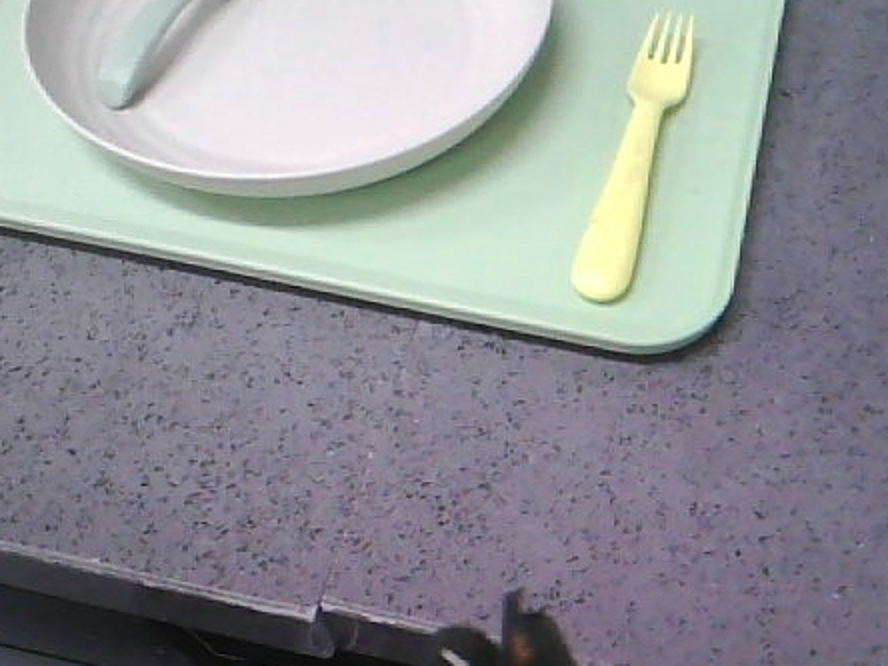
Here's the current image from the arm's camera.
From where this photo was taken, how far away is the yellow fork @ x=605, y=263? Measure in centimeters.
37.1 cm
